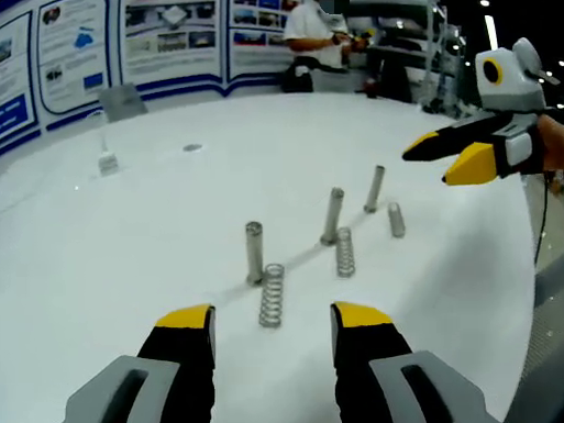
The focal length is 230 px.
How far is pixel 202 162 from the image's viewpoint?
0.380 meters

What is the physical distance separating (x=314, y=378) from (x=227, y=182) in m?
0.267

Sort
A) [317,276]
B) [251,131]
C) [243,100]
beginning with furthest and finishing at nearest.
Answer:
1. [243,100]
2. [251,131]
3. [317,276]

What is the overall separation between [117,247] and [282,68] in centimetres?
268.1

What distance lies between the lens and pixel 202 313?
0.091 m

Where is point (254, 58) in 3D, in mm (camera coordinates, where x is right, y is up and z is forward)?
(-267, 1585, 2035)

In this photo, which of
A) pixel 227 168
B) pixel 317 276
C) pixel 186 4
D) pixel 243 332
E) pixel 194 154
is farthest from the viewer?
pixel 186 4

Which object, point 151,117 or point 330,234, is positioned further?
point 151,117

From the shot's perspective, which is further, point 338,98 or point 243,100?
point 338,98

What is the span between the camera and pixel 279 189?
1.023 feet

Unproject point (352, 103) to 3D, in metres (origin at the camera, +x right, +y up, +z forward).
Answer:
(0.354, 0.523, 1.022)

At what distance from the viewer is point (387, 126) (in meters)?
0.666

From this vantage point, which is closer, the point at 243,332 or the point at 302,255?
the point at 243,332

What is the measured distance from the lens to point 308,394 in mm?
111

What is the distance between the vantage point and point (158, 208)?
0.264 meters

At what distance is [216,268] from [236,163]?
22.6 centimetres

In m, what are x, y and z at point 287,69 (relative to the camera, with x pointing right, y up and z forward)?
(0.085, 1.635, 2.339)

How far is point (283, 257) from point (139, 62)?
2.121 meters

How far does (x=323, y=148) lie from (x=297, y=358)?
391 millimetres

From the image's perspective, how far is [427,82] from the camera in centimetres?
161.1

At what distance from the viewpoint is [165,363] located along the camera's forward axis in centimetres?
5.7

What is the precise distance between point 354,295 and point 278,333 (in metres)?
0.070

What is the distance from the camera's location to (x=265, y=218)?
25.9 cm
